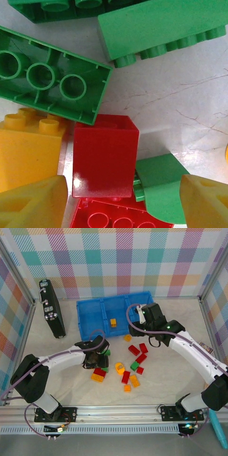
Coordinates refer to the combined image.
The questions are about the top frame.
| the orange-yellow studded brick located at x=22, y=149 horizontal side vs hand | Left. |
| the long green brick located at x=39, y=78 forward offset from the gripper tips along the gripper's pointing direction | 3.2 centimeters. |
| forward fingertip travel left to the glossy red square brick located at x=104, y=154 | 0.6 centimeters. |
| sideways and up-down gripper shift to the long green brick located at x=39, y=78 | 4.6 centimeters to the left and 4.5 centimeters up. |
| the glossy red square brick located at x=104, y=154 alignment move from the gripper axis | 0.9 centimeters to the left and 1.4 centimeters up. |
